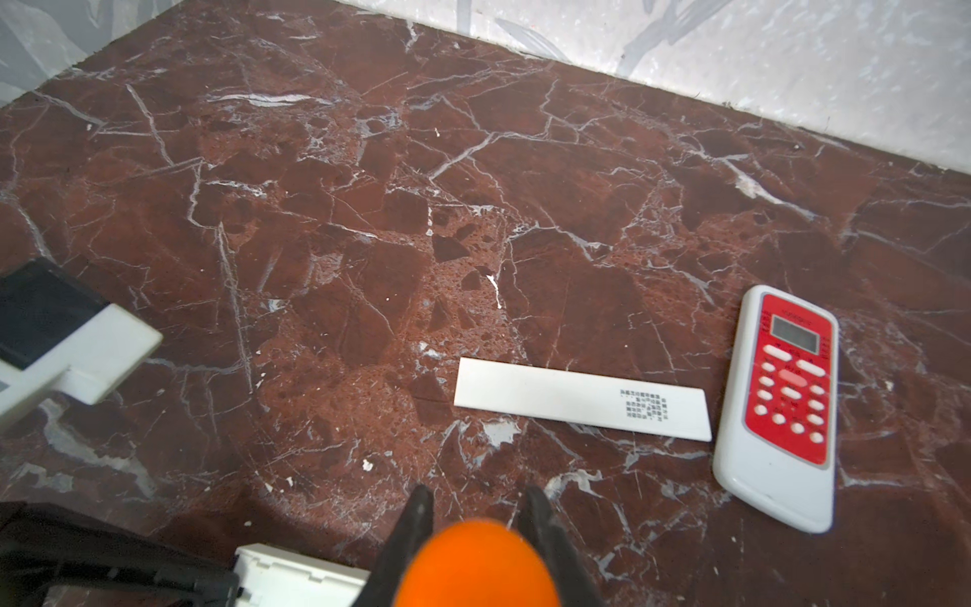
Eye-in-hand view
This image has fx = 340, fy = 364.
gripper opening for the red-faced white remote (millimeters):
61
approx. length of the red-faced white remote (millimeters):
133
